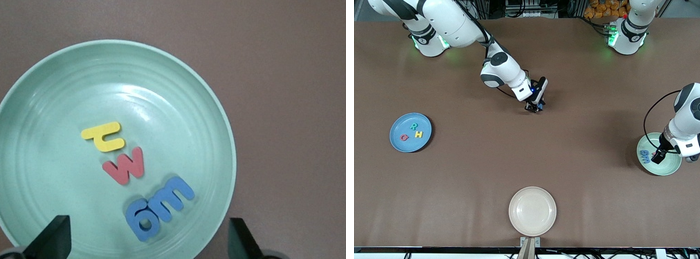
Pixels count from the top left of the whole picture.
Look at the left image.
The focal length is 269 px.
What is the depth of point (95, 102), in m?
0.23
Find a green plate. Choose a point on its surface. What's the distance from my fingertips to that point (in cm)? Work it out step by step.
Where the fingertips would meet: pixel (150, 230), depth ≈ 16.4 cm
Green plate: pixel (47, 133), depth ≈ 23.1 cm
Forward = object depth − fingertip depth = 23.1 − 16.4 = 6.7 cm
Right of the fingertips ≈ -9.3 cm
Down from the fingertips ≈ -5.9 cm
Total distance = √(forward² + right² + down²) = √(6.7² + (-9.3)² + (-5.9)²) = 12.9 cm
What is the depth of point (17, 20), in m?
0.24
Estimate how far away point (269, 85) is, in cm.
24.5
